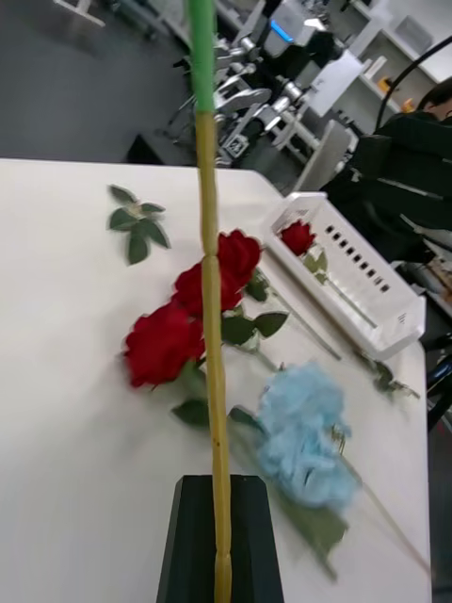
pixel (69, 16) depth ... 355.8cm
the red flower at (299, 236) range from camera ... 78.2cm
depth of pixel (230, 328) ... 46.3cm
pixel (372, 189)/pixel (347, 311) farther from lens ... Pixel (347, 311)
camera depth of pixel (393, 8) ... 466.6cm
pixel (371, 477) distance to camera ... 50.0cm
depth to pixel (401, 431) ... 64.3cm
